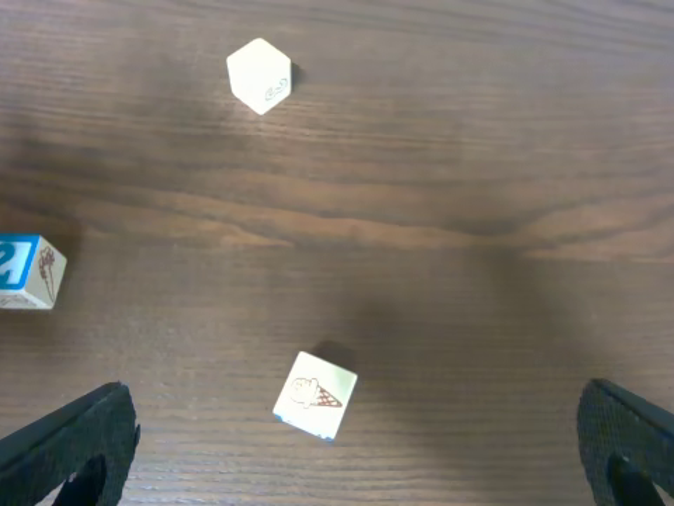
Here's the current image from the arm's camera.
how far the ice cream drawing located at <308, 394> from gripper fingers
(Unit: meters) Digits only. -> 0.118
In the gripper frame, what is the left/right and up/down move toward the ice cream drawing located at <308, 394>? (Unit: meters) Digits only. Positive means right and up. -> [-0.019, -0.074]
